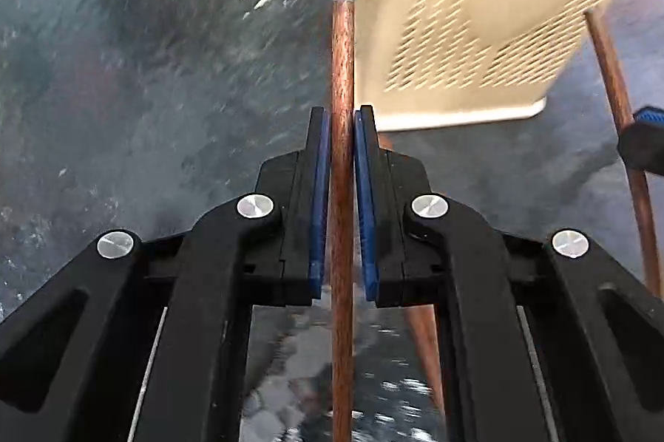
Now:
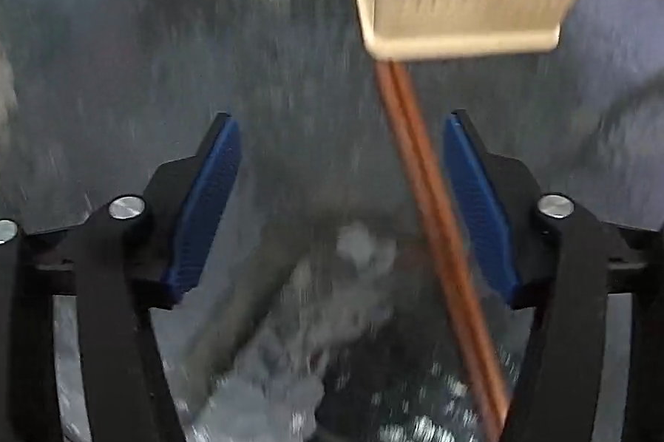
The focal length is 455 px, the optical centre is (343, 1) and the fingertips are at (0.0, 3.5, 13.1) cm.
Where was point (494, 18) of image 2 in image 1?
[480, 94]
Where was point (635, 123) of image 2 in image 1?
[612, 176]
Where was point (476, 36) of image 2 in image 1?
[461, 110]
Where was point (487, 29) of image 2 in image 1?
[473, 104]
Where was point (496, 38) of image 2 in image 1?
[481, 112]
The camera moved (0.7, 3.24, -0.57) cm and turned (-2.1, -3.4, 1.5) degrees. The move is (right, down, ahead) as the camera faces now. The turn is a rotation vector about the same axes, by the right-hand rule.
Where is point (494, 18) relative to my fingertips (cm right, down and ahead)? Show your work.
In image 1: (480, 94)
Lens distortion: small
Corrected for the turn = (480, 94) rotated by (2.1, 3.4, -1.5) degrees = (511, 74)
Disparity in y = 74 − 18 = 56 px
Pixels from centre = 74 − 1 = 73 px
Depth = (focal length × move down − pixels from centre × move ahead) ÷ disparity = (455 × 3.24 − 73 × (-0.57)) ÷ 56 = (1474.2 − (-41.61)) ÷ 56 = 1515.81 ÷ 56 = 27.1 cm
Right of the camera ≈ 9.3 cm
Down from the camera ≈ 1.0 cm
Offset = (right, down, depth) − fingertips = (9.3, 1.0, 27.1) − (0.0, 3.5, 13.1) = (9.3, -2.5, 14.0) cm
Between the fingers? no
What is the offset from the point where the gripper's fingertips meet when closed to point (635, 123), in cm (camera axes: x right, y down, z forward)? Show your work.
In image 1: (612, 176)
Lens distortion: too large to triangulate
Estimated depth ≈ 23.9 cm
Right of the camera ≈ 18.6 cm
Down from the camera ≈ 7.8 cm
Offset = (right, down, depth) − fingertips = (18.6, 7.8, 23.9) − (0.0, 3.5, 13.1) = (18.6, 4.3, 10.8) cm
Between the fingers? no
